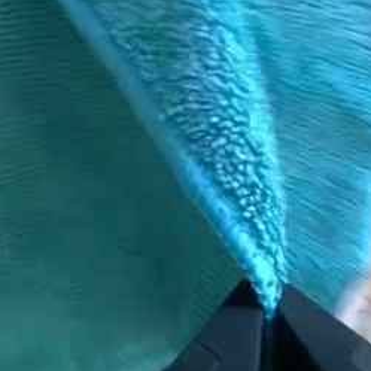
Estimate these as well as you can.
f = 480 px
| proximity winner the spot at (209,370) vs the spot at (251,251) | the spot at (209,370) |
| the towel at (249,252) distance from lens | 0.108 m |
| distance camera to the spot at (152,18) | 0.130 m |
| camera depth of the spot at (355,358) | 0.065 m |
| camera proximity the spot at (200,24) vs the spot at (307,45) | the spot at (200,24) |
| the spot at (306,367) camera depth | 0.069 m |
